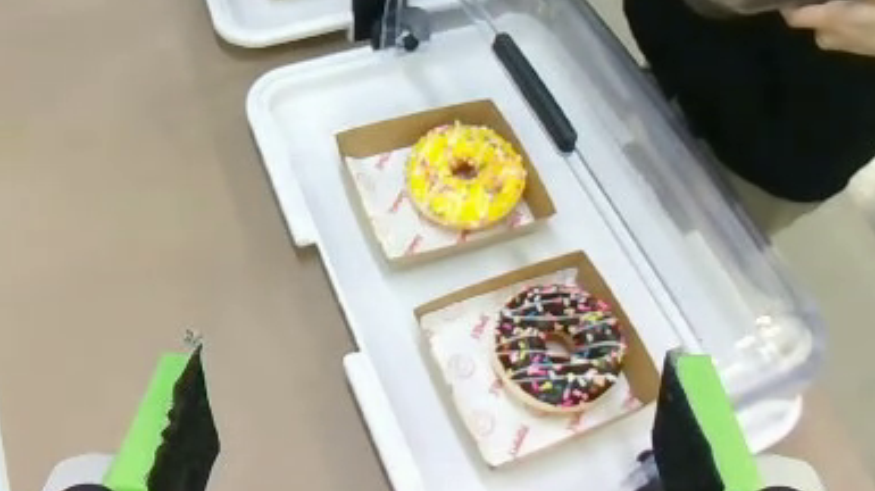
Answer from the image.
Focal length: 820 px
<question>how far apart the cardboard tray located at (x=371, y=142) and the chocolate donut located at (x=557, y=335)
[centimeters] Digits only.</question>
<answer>22.6</answer>
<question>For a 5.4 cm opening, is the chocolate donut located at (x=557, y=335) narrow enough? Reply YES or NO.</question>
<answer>NO</answer>
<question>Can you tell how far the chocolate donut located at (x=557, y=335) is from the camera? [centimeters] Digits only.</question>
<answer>55.1</answer>
